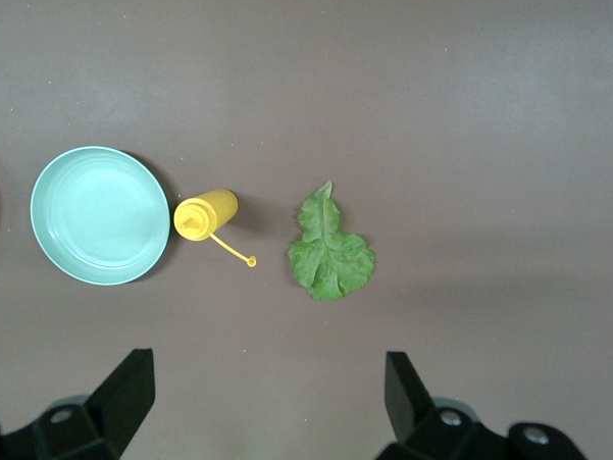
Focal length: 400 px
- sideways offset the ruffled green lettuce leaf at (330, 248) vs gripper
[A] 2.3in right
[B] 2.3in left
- [A] 2.3in right
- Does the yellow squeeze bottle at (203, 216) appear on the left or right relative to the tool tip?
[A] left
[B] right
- [A] left
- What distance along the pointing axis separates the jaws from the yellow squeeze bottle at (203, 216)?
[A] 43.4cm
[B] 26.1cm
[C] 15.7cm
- [B] 26.1cm
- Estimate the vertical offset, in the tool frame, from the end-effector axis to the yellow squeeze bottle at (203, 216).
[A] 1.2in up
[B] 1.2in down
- [A] 1.2in up
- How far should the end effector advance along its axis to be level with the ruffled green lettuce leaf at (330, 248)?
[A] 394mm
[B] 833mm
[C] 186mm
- [A] 394mm
